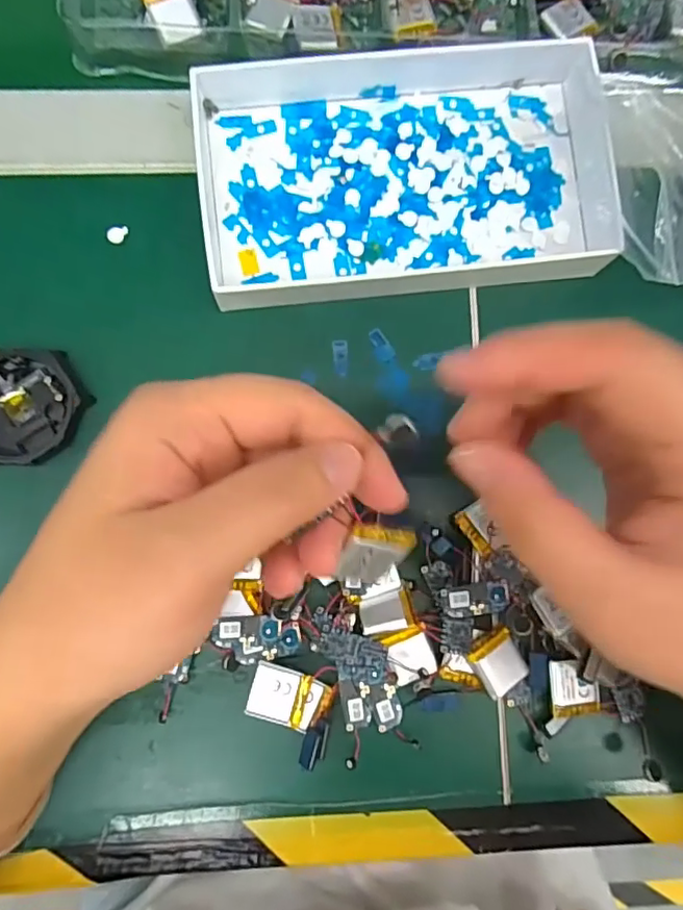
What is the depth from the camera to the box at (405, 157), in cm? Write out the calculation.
Edge pixels: (199, 192), (614, 154)
Real size parallel to the image plane ≈ 18.6 cm
Size in pixels = √((614 - 199)² + (192 - 154)²) = 417 px
Focal length ≈ 580 px
Distance = focal length × real size / size in pixels = 580 × 18.6 / 417 = 25.9 cm
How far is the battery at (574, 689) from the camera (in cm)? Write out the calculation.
Edge pixels: (570, 660), (570, 717)
Real size parallel to the image plane ≈ 2.4 cm
Size in pixels = 717 - 660 = 57 px
Distance = focal length × real size / size in pixels = 580 × 2.4 / 57 = 24.4 cm
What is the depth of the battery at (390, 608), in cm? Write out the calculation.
Edge pixels: (360, 620), (412, 606)
Real size parallel to the image plane ≈ 2.2 cm
Size in pixels = √((412 - 360)² + (620 - 606)²) = 54 px
Distance = focal length × real size / size in pixels = 580 × 2.2 / 54 = 23.6 cm
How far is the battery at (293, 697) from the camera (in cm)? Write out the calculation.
Edge pixels: (250, 684), (320, 706)
Real size parallel to the image plane ≈ 3.0 cm
Size in pixels = √((320 - 250)² + (706 - 684)²) = 73 px
Distance = focal length × real size / size in pixels = 580 × 3.0 / 73 = 23.8 cm
